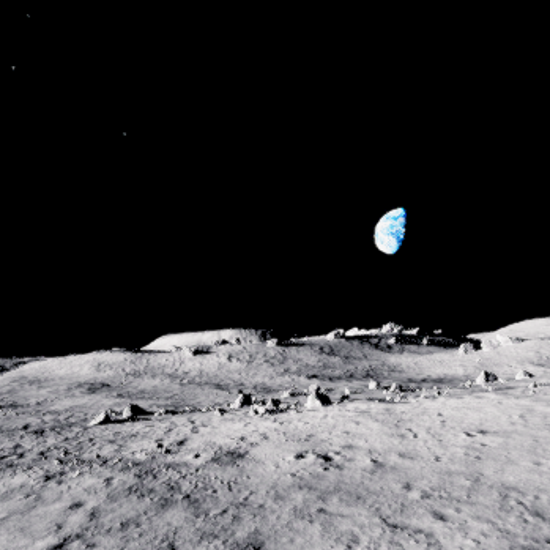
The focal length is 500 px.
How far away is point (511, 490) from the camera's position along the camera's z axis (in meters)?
12.0

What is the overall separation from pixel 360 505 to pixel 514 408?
11554 mm

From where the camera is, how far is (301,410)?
3239 cm

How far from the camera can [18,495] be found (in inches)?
590

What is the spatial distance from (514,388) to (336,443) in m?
11.7

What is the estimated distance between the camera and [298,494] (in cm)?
1324

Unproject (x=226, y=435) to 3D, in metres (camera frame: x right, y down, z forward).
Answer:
(-2.53, 8.39, 24.50)

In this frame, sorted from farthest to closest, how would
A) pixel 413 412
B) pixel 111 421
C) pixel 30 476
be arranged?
pixel 111 421 → pixel 413 412 → pixel 30 476

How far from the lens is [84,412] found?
50.2 m

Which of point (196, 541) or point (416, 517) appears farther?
point (416, 517)

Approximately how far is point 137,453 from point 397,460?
1204 centimetres

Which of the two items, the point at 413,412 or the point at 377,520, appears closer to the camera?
the point at 377,520

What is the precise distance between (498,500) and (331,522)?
3837mm

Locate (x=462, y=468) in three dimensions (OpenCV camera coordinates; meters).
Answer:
(5.18, 5.59, 14.14)

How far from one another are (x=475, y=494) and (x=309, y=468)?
5.35 meters

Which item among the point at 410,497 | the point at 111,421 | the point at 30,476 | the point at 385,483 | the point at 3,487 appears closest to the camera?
the point at 410,497

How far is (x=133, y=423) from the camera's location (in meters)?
38.1

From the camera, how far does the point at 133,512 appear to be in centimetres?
1235

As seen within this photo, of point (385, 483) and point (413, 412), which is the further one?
point (413, 412)

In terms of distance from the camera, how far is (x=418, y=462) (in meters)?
15.3

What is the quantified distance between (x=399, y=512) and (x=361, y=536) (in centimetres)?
158

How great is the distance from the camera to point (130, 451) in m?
22.4

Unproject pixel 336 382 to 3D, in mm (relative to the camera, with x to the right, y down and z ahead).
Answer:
(9355, 17860, 79555)
